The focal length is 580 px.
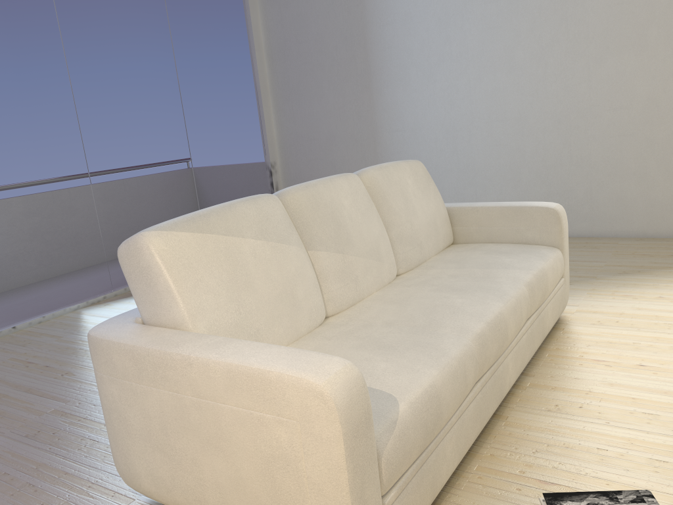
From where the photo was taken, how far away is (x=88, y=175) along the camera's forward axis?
13.8ft

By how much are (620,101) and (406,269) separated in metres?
2.55

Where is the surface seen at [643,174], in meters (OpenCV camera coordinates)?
(2.21, -0.56, 4.20)

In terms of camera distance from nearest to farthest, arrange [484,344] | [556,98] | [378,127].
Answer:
[484,344] < [556,98] < [378,127]

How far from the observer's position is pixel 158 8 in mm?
4682

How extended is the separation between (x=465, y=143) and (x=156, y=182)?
8.38 feet

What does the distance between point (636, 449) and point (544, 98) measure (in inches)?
128

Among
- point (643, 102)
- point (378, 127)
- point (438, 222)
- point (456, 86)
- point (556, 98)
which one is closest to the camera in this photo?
point (438, 222)

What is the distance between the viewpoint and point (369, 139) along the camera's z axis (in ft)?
17.5

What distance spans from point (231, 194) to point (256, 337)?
12.5 feet

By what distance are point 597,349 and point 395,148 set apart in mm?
3070

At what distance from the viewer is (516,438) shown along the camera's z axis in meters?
1.91

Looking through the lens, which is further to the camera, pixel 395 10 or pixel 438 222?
pixel 395 10

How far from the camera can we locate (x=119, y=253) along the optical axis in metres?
1.69

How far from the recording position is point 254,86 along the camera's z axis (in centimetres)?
566

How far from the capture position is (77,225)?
163 inches

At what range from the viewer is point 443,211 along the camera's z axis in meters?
3.04

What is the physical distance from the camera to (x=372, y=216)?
8.20 feet

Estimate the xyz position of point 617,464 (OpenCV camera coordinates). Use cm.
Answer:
(83, 63, 172)

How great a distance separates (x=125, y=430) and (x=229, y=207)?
2.41 ft

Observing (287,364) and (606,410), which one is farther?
(606,410)

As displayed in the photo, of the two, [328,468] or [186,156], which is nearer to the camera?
[328,468]

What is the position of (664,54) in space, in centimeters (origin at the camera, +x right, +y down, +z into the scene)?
(223, -135, 396)
